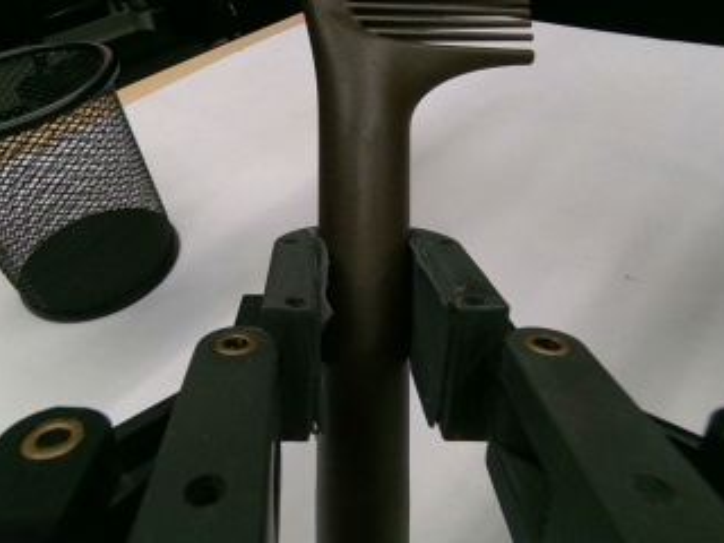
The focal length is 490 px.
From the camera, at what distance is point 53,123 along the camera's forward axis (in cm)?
16.7

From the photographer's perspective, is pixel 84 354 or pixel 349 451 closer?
pixel 349 451

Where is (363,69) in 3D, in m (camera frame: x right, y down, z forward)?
(0.000, -0.036, 0.088)

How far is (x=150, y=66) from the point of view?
1.03 metres

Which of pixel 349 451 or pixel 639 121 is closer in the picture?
pixel 349 451

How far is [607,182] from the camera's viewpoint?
27.7 centimetres

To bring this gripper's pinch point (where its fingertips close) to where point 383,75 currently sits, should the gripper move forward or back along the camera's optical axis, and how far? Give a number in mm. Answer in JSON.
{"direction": "back", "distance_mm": 23}

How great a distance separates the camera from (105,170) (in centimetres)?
19.4

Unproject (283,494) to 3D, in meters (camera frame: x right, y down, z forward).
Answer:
(-0.026, 0.075, 0.162)

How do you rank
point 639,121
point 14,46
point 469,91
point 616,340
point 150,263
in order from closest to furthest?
point 616,340, point 150,263, point 639,121, point 469,91, point 14,46

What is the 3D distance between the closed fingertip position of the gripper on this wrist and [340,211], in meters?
0.03

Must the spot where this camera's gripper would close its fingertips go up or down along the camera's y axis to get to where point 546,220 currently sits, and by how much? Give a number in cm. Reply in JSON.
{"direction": "up", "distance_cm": 2.8}

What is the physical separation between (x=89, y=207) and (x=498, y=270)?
0.596 ft

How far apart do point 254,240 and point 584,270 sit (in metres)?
0.16

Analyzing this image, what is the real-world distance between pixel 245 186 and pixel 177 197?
0.04 meters

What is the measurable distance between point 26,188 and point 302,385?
0.527 feet

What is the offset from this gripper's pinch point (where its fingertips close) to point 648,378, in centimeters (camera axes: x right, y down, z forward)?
(10.4, 3.8, 7.7)

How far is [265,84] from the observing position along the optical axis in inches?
15.77

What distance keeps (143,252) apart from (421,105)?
0.736 feet

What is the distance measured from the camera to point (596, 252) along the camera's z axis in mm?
239

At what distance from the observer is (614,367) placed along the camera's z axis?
7.61 inches

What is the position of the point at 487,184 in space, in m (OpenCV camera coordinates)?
(0.070, -0.049, 0.283)

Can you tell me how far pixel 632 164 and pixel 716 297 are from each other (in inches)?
4.04

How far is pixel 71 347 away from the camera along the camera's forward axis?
21.3cm

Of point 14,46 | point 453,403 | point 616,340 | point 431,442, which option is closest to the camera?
point 453,403

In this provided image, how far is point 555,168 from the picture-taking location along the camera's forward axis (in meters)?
0.29

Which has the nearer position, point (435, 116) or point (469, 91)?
point (435, 116)
